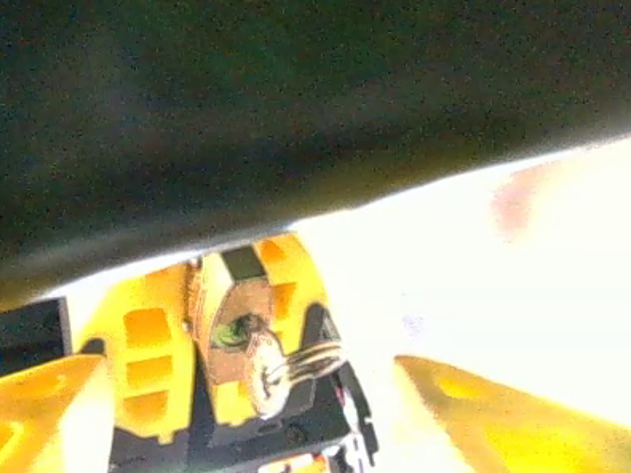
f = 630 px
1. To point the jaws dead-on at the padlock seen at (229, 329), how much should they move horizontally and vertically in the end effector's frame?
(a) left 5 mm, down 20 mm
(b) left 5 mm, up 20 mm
(a)
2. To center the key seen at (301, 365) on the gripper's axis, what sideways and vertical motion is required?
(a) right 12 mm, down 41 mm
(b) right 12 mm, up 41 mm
(a)
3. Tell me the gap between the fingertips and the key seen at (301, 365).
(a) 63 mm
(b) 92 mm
(a)
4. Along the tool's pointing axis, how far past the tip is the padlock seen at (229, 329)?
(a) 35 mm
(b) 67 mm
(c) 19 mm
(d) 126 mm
(a)
